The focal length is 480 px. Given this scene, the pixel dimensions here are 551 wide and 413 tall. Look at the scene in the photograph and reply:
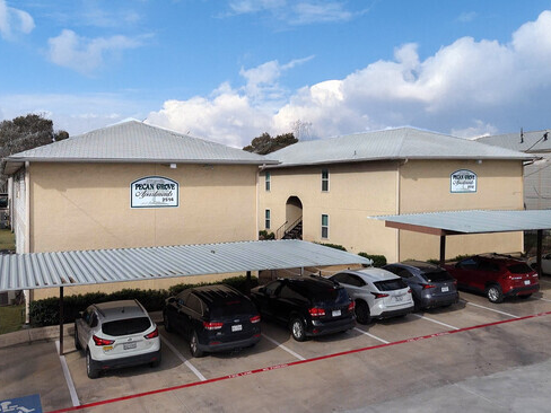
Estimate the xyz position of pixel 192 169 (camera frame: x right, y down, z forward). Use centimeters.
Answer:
(-312, -138, 1805)

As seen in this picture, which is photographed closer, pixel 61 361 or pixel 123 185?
pixel 61 361

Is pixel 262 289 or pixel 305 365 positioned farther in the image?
pixel 262 289

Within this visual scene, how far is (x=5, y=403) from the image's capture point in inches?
373

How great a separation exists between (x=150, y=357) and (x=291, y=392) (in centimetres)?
328

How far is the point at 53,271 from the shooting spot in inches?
475

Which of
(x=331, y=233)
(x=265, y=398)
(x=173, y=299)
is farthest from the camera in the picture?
(x=331, y=233)

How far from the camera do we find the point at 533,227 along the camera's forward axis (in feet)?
55.2

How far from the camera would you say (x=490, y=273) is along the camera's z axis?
55.8 feet

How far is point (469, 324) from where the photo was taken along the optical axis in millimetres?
14317

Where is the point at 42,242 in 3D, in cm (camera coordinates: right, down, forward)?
(-781, 119, 1624)

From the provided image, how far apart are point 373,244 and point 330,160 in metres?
5.30

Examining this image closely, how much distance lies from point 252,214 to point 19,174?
9963 mm

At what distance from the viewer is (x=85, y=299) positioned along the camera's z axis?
15440mm

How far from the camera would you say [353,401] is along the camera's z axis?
9211mm

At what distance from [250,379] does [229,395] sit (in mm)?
867

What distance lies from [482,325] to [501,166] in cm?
1357

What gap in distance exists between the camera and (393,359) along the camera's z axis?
37.8 ft

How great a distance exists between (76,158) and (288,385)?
10555 millimetres

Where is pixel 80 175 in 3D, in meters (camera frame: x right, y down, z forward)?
(-6.68, -1.07, 16.59)

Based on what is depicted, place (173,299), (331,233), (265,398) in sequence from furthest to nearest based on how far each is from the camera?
1. (331,233)
2. (173,299)
3. (265,398)

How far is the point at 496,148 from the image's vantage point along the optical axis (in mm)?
25562

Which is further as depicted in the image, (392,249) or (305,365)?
(392,249)
